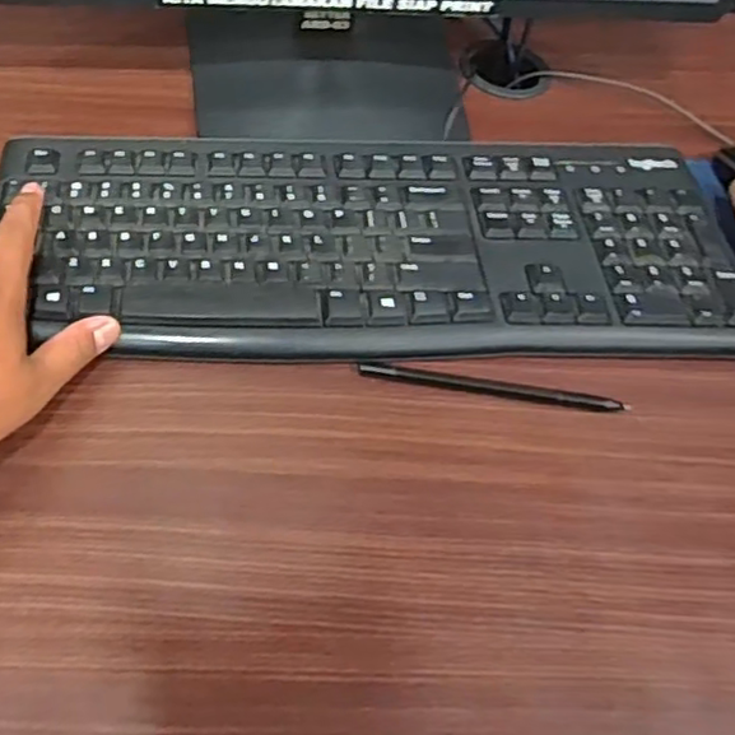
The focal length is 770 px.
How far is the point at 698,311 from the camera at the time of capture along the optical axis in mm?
486

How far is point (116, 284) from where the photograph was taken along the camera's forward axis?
41.3 centimetres

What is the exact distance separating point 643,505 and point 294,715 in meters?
0.20

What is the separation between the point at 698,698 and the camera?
41.2 cm

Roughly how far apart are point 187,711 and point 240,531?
0.08 meters

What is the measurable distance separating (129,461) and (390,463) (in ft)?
0.43

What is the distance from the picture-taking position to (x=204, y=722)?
1.158ft

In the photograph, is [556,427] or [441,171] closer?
[556,427]

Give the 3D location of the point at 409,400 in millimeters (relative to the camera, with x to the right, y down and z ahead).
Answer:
(17, 12, 441)

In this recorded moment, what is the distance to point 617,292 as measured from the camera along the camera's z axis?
0.48 metres

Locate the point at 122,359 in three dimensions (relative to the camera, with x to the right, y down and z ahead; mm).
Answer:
(-134, -5, 409)

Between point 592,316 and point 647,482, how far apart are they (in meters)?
0.09

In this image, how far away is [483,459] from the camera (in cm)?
43.9

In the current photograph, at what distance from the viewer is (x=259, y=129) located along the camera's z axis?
1.660ft

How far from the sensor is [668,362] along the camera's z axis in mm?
481

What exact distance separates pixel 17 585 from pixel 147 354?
127 mm

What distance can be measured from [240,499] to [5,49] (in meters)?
0.38

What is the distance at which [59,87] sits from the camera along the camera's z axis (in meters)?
0.49

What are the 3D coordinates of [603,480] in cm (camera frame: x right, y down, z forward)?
(10.9, 4.8, 44.5)
